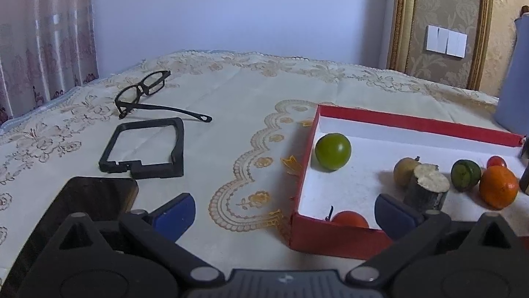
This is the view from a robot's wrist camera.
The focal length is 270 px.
Q: To give the small red tomato at (352, 217) more sideways clearance from the dark phone, which way should the small red tomato at (352, 217) be slid in the image, right or left?
A: right
Q: To bring the dark phone horizontally closer to the dark green fruit at (332, 149), is moving it leftward in the image the wrong way?
A: yes
Q: Cropping away the half of the image without the small red tomato at (352, 217), which half would be kept, left or right?
A: right
Q: Would the small red tomato at (352, 217) lead if the small red tomato at (352, 217) and the dark green fruit at (332, 149) got reeled in toward the camera together?
A: yes
Q: Suppose someone insists the small red tomato at (352, 217) is not closer to the camera than the dark green fruit at (332, 149). Are they right or wrong?
A: wrong
Q: If you pan a magnifier downward starting at the photo's top edge, which of the dark green fruit at (332, 149) or the dark phone does it pass over first?
A: the dark green fruit
